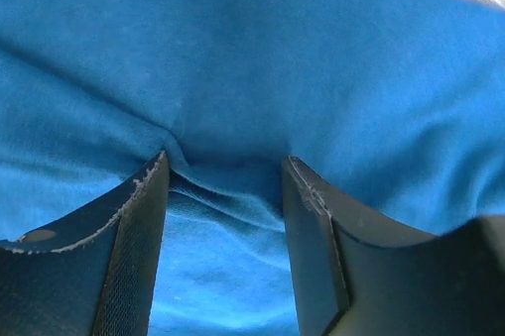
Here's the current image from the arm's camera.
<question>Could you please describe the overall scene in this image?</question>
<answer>The image shows a close view of blue fabric with several folds and creases, filling most of the frame. Two dark gripper fingers extend into view from the lower part of the picture. The image is somewhat soft in focus.</answer>
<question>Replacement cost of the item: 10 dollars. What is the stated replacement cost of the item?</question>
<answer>The stated replacement cost is 10 dollars.</answer>
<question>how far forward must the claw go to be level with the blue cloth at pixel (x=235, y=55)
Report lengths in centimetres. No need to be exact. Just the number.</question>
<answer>2</answer>
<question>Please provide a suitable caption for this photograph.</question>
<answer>Two dark gripper fingers are positioned over a wrinkled blue cloth.</answer>
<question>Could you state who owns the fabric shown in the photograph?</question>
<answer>The photograph does not indicate who owns the fabric, so I cannot tell.</answer>
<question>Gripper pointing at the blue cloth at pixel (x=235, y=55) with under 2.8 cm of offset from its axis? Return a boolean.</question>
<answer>false</answer>
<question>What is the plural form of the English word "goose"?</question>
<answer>The plural is "geese".</answer>
